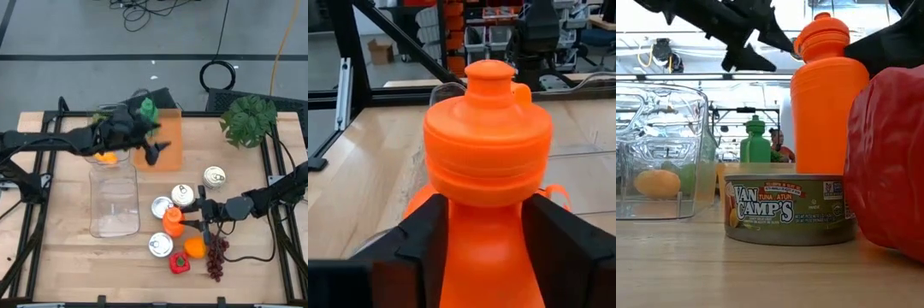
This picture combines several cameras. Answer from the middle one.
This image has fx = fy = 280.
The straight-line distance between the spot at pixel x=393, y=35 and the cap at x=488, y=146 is fifty-two centimetres.
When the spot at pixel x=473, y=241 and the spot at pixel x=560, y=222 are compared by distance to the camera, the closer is the spot at pixel x=560, y=222.
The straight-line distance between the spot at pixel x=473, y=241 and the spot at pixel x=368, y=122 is forty-eight centimetres.
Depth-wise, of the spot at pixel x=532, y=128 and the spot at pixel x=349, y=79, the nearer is the spot at pixel x=532, y=128.
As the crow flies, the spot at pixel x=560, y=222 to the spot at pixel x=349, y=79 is fifty-five centimetres.
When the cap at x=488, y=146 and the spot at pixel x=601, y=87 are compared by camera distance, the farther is the spot at pixel x=601, y=87.
